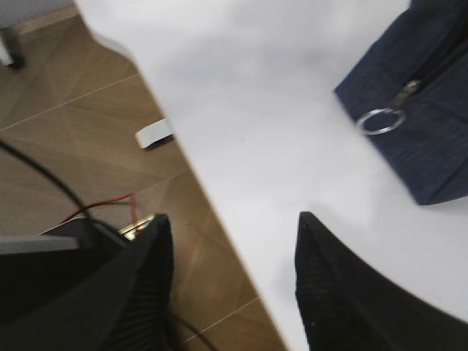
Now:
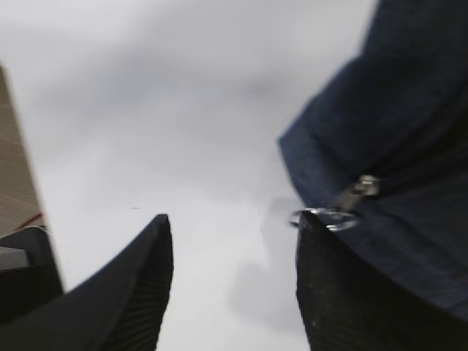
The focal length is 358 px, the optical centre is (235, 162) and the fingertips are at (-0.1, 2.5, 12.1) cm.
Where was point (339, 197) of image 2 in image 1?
[393, 99]
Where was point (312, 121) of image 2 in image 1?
[376, 54]
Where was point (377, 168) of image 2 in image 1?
[418, 73]
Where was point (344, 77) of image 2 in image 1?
[399, 22]
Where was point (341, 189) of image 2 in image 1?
[394, 95]
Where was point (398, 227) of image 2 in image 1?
[432, 108]
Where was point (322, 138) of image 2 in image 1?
[384, 64]
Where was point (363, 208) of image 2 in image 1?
[408, 103]
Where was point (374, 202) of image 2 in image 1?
[416, 95]
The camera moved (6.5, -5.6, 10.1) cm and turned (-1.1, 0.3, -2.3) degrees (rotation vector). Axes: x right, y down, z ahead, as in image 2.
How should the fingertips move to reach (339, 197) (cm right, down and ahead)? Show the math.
In image 1: (393, 99)
Lens distortion: small
With the camera's turn undone = (393, 99) rotated by (1.1, -0.3, 2.3) degrees = (394, 98)
Parallax in y = 98 - 197 = -99 px
Pixels from centre = 98 - 162 = -64 px
Depth = (focal length × move down - pixels from centre × move ahead) / parallax = (358 × (-5.6) - (-64) × 10.1) / (-99) = (-2004.8 - (-646.4)) / (-99) = -1358.4 / (-99) = 13.7 cm
Right of the camera = (x - centre x) × depth / focal length = (339 - 235) × 13.7 / 358 = 4.0 cm
Down from the camera = (y - centre y) × depth / focal length = (197 - 162) × 13.7 / 358 = 1.3 cm
From the fingertips = (right, down, depth) - fingertips = (4.0, 1.3, 13.7) - (-0.1, 2.5, 12.1) = (4.1, -1.2, 1.6) cm
Between the fingers? no
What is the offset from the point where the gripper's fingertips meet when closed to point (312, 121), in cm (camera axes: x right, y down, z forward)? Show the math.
In image 1: (376, 54)
Lens distortion: small
With the camera's turn undone = (376, 54) rotated by (1.1, -0.3, 2.3) degrees = (379, 52)
Parallax in y = 52 - 121 = -69 px
Pixels from centre = 52 - 162 = -110 px
Depth = (focal length × move down - pixels from centre × move ahead) / parallax = (358 × (-5.6) - (-110) × 10.1) / (-69) = (-2004.8 - (-1111)) / (-69) = -893.8 / (-69) = 13.0 cm
Right of the camera = (x - centre x) × depth / focal length = (312 - 235) × 13.0 / 358 = 2.8 cm
Down from the camera = (y - centre y) × depth / focal length = (121 - 162) × 13.0 / 358 = -1.5 cm
From the fingertips = (right, down, depth) - fingertips = (2.8, -1.5, 13.0) - (-0.1, 2.5, 12.1) = (2.9, -4.0, 0.9) cm
Between the fingers? no
